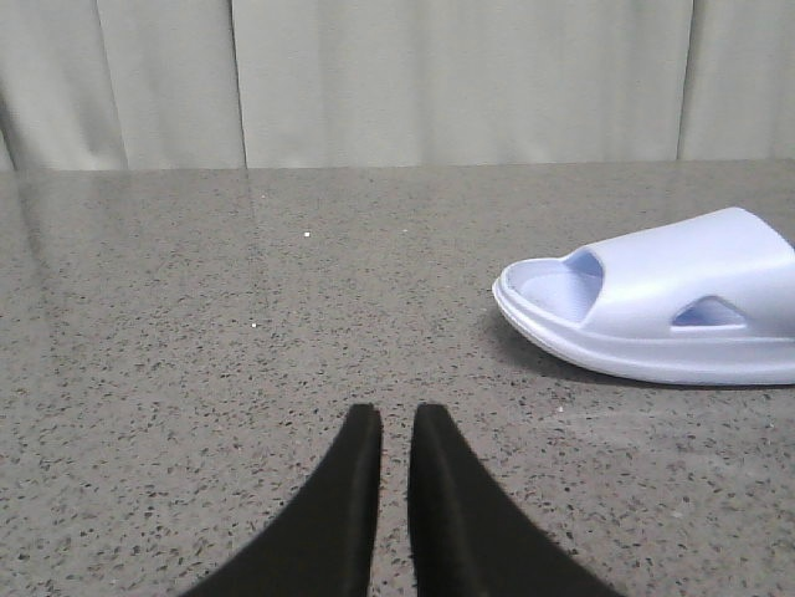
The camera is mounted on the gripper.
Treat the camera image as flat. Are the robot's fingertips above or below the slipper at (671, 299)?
below
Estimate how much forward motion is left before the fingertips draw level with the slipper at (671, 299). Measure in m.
~0.145 metres
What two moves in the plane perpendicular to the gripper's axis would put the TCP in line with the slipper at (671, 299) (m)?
0.119 metres right, then 0.031 metres down
